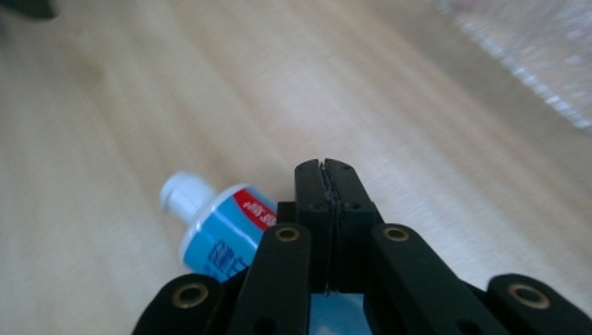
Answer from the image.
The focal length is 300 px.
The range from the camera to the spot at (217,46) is 167 millimeters.
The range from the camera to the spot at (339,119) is 143 millimeters.
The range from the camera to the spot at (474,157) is 129 millimeters.
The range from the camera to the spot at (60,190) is 155 millimeters.
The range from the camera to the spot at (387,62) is 149 millimeters.
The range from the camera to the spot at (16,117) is 174 millimeters.
